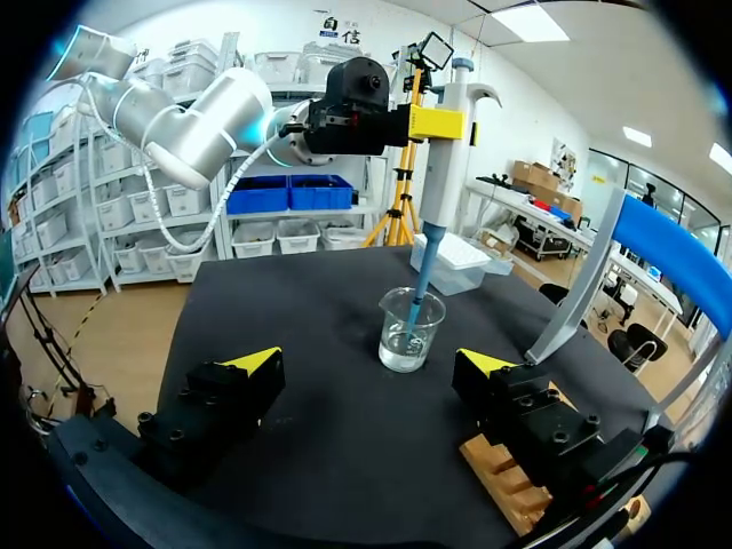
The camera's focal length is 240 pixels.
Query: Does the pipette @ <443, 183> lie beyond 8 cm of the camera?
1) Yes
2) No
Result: 1
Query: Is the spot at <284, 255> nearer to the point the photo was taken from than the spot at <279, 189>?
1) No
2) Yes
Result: 2
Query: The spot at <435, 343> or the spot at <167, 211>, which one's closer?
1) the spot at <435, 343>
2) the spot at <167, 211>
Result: 1
